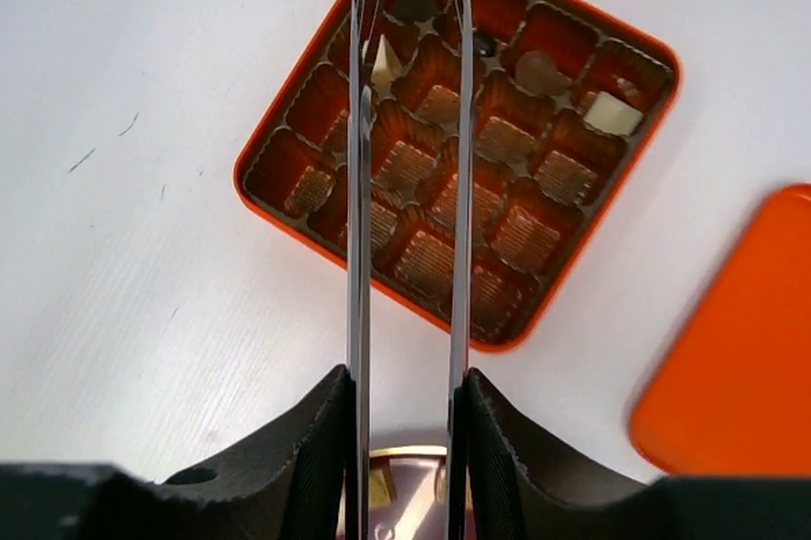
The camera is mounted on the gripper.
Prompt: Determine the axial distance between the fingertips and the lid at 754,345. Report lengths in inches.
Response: 4.0 inches

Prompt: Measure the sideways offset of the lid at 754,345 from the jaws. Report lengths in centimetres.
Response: right 19.8 centimetres

